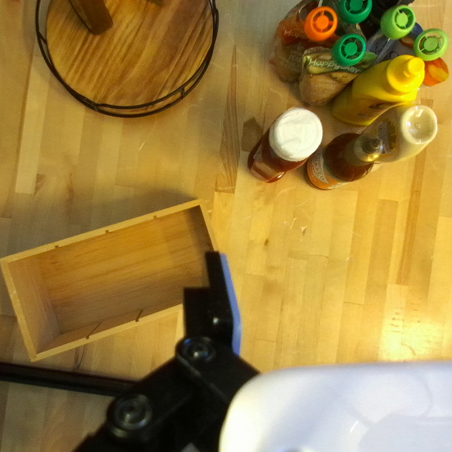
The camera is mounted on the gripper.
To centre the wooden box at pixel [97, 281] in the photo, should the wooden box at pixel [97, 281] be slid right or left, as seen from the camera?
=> Right.
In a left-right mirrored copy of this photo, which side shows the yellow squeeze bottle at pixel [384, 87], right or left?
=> Left.
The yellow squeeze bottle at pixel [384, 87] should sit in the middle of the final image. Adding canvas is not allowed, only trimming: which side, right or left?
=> Left.
